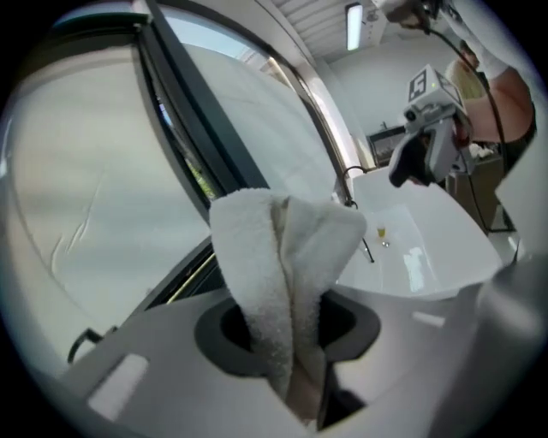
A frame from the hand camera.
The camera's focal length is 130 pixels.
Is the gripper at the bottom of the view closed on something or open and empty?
Closed on something
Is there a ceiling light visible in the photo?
Yes, a lit ceiling light is visible near the top.
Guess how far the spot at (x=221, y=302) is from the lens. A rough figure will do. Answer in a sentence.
The range from the camera to the spot at (x=221, y=302) is 65 millimetres.
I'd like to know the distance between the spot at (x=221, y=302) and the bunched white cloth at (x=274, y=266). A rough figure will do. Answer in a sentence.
The vector from the spot at (x=221, y=302) to the bunched white cloth at (x=274, y=266) has a length of 39 millimetres.
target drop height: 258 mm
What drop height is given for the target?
258 mm
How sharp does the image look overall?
Somewhat soft and blurry
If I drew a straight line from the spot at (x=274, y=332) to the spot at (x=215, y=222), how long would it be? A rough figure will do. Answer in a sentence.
The Euclidean distance from the spot at (x=274, y=332) to the spot at (x=215, y=222) measures 78 millimetres.
